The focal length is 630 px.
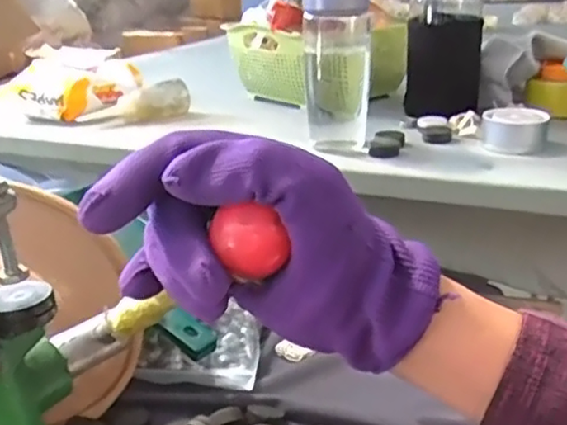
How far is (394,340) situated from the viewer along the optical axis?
0.26 metres

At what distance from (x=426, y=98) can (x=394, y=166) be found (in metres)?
0.25

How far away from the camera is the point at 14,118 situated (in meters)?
0.88

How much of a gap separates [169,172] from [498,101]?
2.220 feet

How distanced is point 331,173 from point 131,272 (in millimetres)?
98

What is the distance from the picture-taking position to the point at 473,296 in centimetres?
27.2

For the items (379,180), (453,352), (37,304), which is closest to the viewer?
(453,352)

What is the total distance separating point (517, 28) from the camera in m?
1.75

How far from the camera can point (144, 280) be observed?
10.90 inches

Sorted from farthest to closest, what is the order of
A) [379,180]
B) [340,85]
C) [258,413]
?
[340,85]
[379,180]
[258,413]

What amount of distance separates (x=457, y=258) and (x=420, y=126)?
0.17 meters

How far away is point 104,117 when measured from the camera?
2.787 ft

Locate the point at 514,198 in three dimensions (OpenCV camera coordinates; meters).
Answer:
(0.213, -0.013, 0.572)

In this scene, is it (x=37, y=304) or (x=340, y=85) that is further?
(x=340, y=85)

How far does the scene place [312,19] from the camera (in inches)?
25.86

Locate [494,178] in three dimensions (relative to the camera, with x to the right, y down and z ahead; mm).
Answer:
(198, -32, 583)

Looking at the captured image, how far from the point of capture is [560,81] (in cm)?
77.5

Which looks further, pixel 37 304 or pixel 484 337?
pixel 37 304

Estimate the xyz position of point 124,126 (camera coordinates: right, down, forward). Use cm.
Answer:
(-20.9, -11.2, 84.5)

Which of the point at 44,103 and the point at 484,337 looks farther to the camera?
the point at 44,103

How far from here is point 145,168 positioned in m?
0.25

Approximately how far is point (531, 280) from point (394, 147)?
0.25 meters

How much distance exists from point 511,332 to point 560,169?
37.7 centimetres
